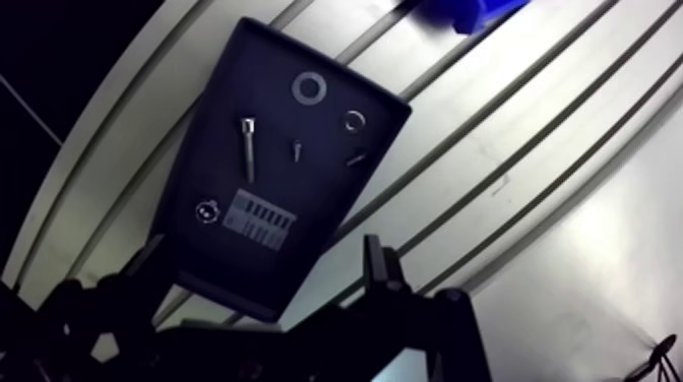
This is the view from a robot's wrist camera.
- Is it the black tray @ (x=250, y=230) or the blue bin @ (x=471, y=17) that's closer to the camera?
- The blue bin.
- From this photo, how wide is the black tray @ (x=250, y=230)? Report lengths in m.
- Approx. 0.130 m.
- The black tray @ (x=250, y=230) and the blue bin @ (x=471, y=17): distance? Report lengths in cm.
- Approx. 22.2 cm.
